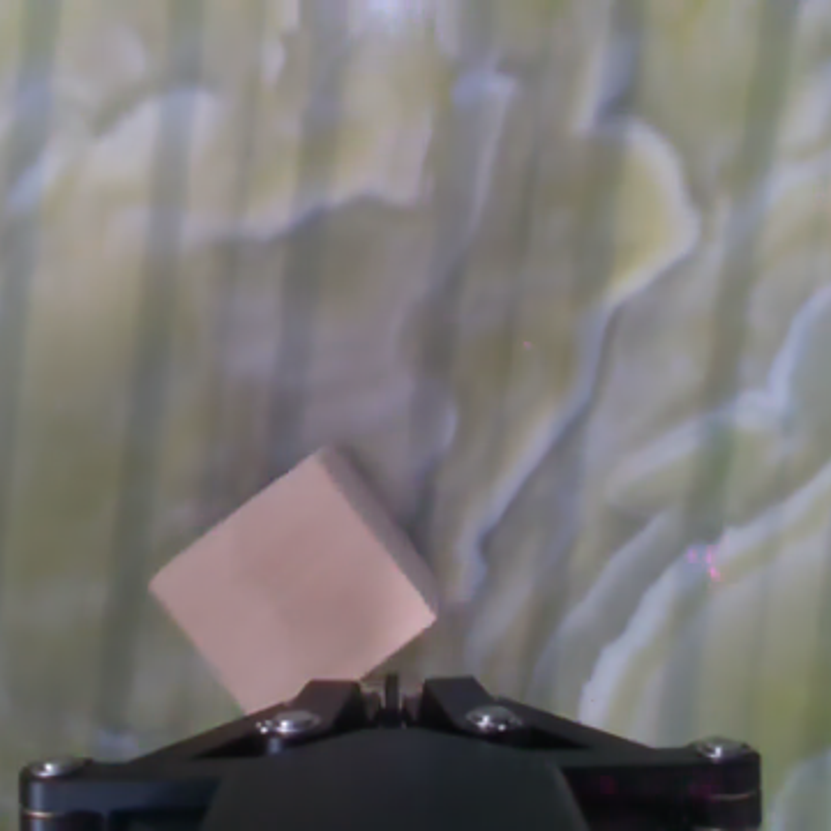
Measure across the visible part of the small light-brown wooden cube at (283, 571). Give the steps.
Actual span ≈ 4.6 cm
Opposite edges: (236, 510), (363, 675)
Span in the image = sqrt((363 - 236)^2 + (675 - 510)^2) = 208 px
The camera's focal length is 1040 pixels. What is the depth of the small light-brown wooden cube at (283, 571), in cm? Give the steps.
Distance from the camera = focal length * actual span / span in the image = 1040 * 4.6 / 208 = 23.0 cm
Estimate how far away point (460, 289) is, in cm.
28.9
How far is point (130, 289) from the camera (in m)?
0.292
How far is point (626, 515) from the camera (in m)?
0.292
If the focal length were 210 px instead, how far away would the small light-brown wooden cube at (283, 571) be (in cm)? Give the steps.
Distance from the camera = focal length * actual span / span in the image = 210 * 4.6 / 208 = 4.6 cm
